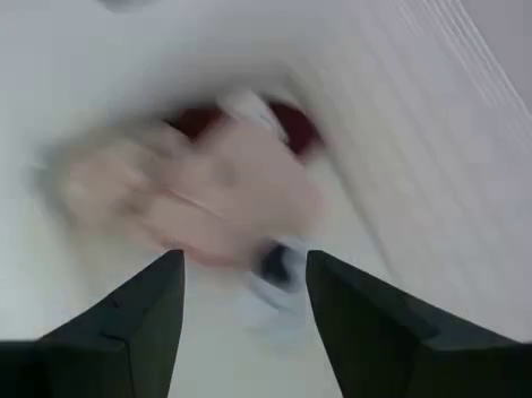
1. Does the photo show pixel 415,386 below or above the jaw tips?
Below
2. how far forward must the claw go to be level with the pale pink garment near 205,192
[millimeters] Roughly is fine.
178 millimetres
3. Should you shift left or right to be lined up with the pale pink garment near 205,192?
Left
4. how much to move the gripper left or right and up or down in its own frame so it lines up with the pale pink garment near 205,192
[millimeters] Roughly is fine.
Left: 20 millimetres, down: 36 millimetres
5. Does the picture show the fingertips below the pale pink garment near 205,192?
Yes
